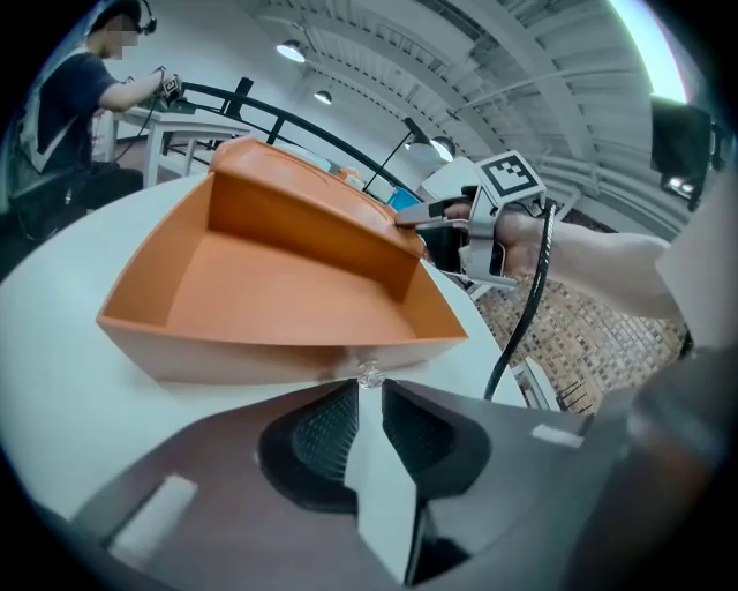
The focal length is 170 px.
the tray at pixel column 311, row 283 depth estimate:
6.2in
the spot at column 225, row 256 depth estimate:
4.5in
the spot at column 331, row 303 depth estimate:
6.2in
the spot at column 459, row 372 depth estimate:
8.7in
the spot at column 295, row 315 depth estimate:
5.0in
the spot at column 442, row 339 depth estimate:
5.0in
